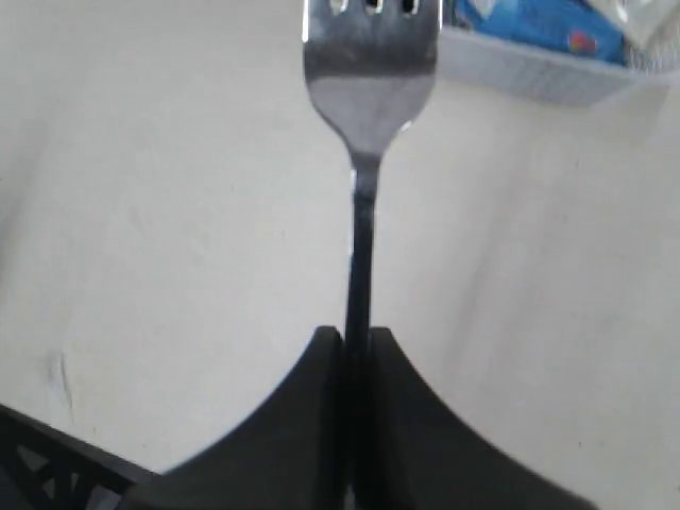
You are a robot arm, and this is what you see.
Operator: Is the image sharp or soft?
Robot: Soft and somewhat blurry
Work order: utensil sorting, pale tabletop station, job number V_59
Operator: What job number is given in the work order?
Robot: The job number is V_59.
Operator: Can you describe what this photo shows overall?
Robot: A dark gripper holds a metal fork upright in the frame, above a pale, mostly bare surface. Part of a light-coloured container with blue and white items in it is visible at the top right. A dark structure shows at the bottom left corner.
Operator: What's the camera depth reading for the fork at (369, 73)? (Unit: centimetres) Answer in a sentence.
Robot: Along the camera's viewing axis, the fork at (369, 73) is 11.1 centimeters out.
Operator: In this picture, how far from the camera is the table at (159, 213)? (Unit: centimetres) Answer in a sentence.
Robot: The scene depth at the table at (159, 213) is 39.0 centimeters.
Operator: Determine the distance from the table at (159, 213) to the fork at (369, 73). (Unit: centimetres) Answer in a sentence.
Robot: The segment joining the table at (159, 213) and the fork at (369, 73) has a length of 31.2 centimeters.
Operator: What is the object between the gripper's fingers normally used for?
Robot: Picking up and eating food
